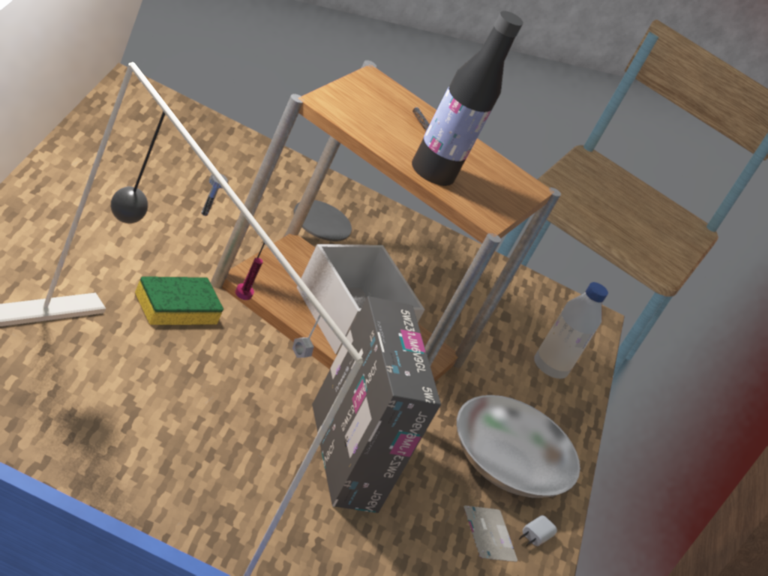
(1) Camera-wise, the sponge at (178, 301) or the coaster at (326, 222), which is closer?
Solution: The sponge.
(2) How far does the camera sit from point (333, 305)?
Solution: 2.08 m.
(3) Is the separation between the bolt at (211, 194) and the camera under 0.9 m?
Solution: No.
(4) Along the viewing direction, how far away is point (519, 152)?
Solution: 4.86 m.
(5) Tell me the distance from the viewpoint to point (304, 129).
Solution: 4.44 m.
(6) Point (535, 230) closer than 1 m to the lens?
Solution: No.
